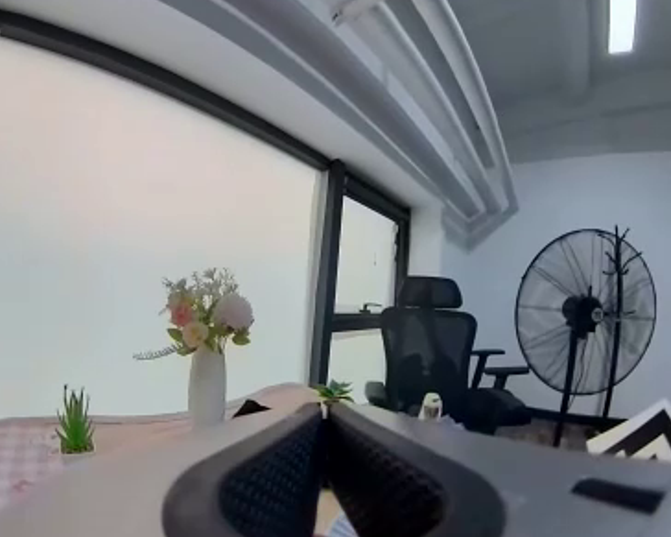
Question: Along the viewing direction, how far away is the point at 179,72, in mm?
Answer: 823 millimeters

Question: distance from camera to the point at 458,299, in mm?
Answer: 1460 millimeters

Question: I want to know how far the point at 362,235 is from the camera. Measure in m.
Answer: 1.812 meters

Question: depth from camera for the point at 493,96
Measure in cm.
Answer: 262.4 centimeters

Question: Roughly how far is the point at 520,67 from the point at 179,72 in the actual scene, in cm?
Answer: 303.1 centimeters

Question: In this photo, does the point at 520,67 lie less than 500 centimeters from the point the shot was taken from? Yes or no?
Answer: Yes

